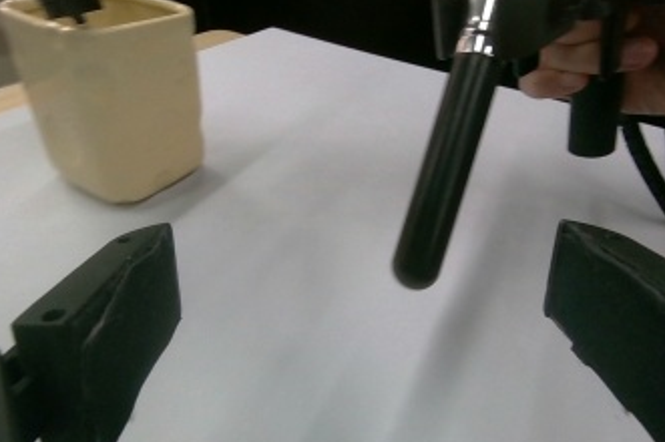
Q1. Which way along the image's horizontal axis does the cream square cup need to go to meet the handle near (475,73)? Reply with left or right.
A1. Right

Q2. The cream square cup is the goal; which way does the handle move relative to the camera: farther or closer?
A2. Farther

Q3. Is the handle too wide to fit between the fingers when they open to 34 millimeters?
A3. No

